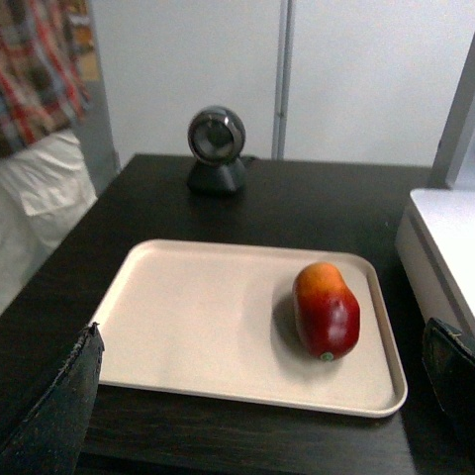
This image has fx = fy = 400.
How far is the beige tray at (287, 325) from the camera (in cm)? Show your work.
True span ≈ 30.2 cm
Edges: (101, 303), (393, 339)
Span in pixels = √((393 - 101)² + (339 - 303)²) = 294 px
Depth = focal length × true span / span in pixels = 400 × 30.2 / 294 = 41.1 cm
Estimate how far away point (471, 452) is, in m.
0.09
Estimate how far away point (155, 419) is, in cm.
33.5
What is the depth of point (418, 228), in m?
0.43
